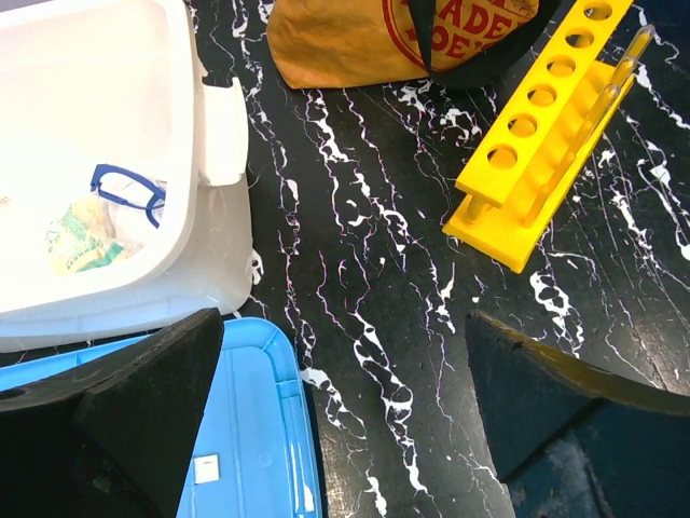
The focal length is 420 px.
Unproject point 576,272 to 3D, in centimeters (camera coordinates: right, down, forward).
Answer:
(20.1, 0.8, 36.6)

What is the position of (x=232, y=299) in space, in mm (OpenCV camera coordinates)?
(-100, 32, 367)

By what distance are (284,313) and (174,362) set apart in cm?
28.4

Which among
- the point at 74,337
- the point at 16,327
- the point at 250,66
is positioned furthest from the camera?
the point at 250,66

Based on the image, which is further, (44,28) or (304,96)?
(304,96)

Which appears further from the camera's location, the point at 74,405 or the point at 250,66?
the point at 250,66

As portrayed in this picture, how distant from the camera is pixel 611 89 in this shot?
0.322 metres

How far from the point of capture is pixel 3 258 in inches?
17.48

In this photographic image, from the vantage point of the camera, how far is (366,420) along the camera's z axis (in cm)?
35.2

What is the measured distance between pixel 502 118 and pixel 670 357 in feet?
0.769

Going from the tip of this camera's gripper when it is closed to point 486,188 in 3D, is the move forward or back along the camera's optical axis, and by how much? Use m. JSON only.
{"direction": "forward", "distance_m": 0.156}

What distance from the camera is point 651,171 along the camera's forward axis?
386 millimetres

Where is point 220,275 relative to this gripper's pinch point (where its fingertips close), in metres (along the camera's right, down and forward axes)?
(-0.094, -0.010, 0.172)

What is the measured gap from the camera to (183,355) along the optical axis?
0.115 metres

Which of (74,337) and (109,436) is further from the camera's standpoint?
(74,337)

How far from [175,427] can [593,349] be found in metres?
0.343

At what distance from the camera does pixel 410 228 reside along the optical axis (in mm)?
401

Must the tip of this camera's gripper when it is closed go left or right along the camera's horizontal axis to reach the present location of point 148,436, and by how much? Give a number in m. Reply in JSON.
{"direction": "left", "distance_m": 0.043}

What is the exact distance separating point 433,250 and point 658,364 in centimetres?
20.1

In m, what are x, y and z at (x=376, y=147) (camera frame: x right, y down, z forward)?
(0.031, -0.120, 0.435)

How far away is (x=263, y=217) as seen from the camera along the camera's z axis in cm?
42.7

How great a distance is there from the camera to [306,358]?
37.5cm

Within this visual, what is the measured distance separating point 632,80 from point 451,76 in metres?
0.179

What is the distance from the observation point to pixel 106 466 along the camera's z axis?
0.079m

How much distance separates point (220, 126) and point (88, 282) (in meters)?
0.132

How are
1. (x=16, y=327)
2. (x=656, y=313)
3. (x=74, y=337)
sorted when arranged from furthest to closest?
(x=74, y=337) → (x=656, y=313) → (x=16, y=327)

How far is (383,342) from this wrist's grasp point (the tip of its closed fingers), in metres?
0.229
